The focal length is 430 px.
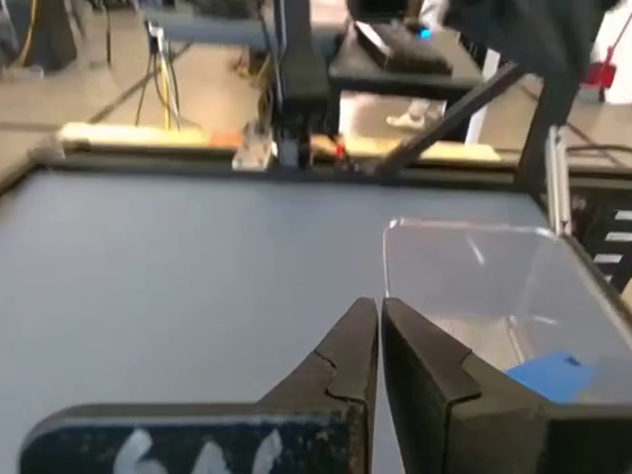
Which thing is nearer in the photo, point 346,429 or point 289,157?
point 346,429

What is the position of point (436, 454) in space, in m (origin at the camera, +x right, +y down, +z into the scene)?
(0.018, 0.033, 0.063)

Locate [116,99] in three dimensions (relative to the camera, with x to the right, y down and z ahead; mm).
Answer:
(-1562, -1081, 3434)

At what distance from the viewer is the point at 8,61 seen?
378.4 centimetres

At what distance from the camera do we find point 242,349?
372 millimetres

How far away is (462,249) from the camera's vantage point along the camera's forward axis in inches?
15.25

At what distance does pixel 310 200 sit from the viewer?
582 mm

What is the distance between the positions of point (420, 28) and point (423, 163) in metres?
0.757

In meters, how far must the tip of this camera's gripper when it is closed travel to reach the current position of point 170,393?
0.280

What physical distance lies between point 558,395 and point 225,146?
56.3cm

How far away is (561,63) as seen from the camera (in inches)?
7.95

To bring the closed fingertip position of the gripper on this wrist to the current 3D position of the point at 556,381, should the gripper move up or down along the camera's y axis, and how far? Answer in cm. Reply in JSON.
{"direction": "down", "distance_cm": 7.6}

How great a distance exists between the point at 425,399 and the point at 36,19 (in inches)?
180.31

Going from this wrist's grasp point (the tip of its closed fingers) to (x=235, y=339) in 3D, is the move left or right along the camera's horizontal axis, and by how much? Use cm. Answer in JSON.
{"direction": "left", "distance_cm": 8.8}

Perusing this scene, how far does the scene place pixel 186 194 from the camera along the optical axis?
58.4cm

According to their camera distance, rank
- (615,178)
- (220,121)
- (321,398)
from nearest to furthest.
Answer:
(321,398) → (615,178) → (220,121)

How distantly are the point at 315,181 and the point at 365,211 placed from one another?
101mm

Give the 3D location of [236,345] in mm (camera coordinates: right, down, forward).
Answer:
(-69, 95, 375)

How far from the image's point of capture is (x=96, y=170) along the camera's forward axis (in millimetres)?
624

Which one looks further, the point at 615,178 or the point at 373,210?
the point at 615,178

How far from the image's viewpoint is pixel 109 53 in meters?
4.474

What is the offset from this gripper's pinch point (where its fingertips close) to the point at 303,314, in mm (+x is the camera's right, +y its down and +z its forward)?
(-28, 53, 300)

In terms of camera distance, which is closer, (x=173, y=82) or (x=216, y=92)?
(x=173, y=82)

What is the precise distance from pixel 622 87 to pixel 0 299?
4530 millimetres

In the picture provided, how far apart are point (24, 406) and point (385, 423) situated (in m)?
0.268

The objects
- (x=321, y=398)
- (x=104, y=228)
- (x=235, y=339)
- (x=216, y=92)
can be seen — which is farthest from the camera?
(x=216, y=92)

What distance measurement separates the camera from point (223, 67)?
4009 millimetres
